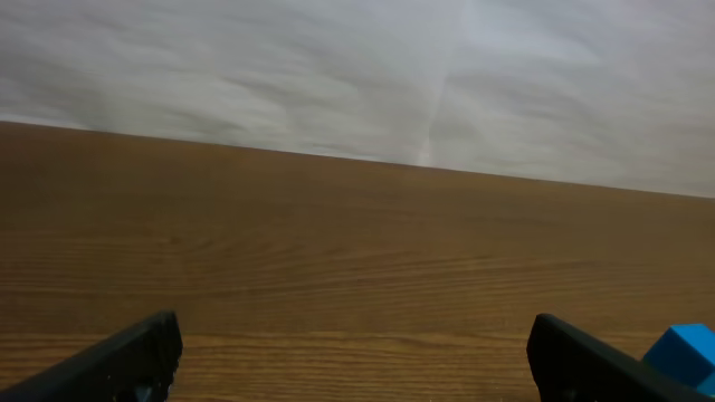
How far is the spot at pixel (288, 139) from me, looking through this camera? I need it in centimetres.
62.3 cm
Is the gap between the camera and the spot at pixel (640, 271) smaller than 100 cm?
yep
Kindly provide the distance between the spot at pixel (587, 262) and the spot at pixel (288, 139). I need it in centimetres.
48.8 cm
